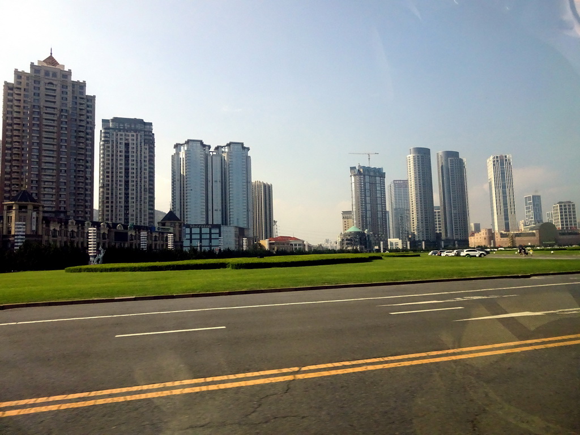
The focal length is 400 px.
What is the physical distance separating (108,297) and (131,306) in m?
2.60

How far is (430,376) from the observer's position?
17.2 ft

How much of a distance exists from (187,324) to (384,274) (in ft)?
46.5

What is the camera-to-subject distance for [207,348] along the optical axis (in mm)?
6809

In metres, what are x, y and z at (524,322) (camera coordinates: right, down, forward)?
(4.90, 2.19, 8.29)

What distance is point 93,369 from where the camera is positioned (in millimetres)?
5867

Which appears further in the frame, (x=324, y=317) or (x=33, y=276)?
(x=33, y=276)

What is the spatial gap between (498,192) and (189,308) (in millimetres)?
67244

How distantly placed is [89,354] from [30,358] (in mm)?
911

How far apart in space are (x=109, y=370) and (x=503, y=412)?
5123 millimetres

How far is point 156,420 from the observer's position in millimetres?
4133

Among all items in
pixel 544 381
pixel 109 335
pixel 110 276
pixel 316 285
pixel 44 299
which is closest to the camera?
pixel 544 381

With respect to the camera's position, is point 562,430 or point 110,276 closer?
point 562,430

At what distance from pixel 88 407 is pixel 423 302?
9.35 metres

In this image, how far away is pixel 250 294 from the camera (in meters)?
15.2

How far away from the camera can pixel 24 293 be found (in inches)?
624

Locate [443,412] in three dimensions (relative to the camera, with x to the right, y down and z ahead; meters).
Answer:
(1.62, 2.06, 4.18)

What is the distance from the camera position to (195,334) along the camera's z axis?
795 cm

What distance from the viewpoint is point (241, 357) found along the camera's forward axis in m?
6.26

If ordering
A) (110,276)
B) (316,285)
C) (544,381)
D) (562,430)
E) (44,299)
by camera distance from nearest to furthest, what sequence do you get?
(562,430)
(544,381)
(44,299)
(316,285)
(110,276)

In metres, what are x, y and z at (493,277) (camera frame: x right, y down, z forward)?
(9.75, 2.90, 19.05)

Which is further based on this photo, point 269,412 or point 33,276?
point 33,276

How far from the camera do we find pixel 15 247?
243 feet
